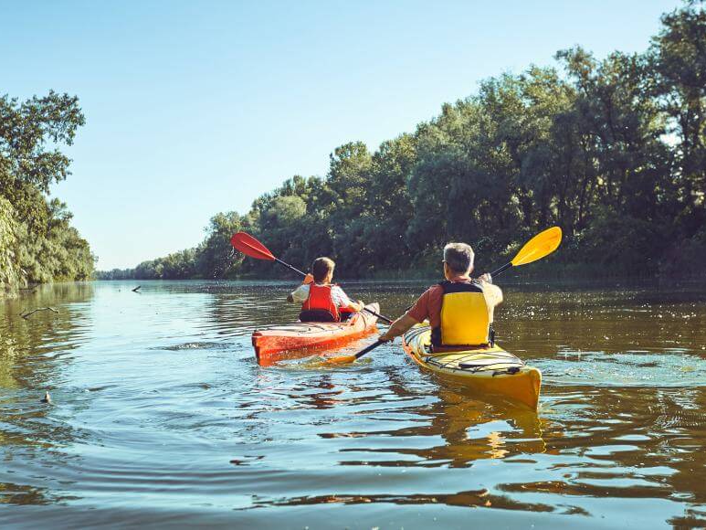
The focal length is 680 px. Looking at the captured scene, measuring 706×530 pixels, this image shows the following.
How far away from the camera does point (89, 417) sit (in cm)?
544

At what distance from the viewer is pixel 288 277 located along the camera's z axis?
7346 centimetres

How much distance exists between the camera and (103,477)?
379 centimetres

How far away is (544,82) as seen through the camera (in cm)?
4233

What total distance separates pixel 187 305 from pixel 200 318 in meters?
6.89

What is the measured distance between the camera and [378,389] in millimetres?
6616

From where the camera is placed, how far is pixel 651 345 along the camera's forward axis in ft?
30.3

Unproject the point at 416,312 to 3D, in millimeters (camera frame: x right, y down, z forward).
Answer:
(599, 447, 6455)

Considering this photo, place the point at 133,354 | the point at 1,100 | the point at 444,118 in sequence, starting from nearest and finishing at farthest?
1. the point at 133,354
2. the point at 1,100
3. the point at 444,118

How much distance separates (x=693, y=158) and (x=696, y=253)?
4789 millimetres

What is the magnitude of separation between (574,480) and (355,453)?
1.32 m

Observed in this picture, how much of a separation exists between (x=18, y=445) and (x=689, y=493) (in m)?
4.03

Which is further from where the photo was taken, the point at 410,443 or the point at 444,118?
the point at 444,118

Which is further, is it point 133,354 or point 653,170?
point 653,170

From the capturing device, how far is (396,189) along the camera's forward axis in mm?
57706

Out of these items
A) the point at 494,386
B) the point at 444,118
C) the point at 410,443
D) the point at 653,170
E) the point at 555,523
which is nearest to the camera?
the point at 555,523

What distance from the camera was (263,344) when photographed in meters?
8.36

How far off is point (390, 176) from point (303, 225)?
16.0 metres

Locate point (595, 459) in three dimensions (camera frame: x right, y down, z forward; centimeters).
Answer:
(142, 114, 397)

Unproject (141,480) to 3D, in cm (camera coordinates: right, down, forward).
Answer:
(-116, 118, 372)

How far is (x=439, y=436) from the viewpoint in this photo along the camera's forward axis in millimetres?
4643

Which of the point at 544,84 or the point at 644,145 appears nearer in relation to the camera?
the point at 644,145

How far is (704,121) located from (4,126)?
30713 millimetres
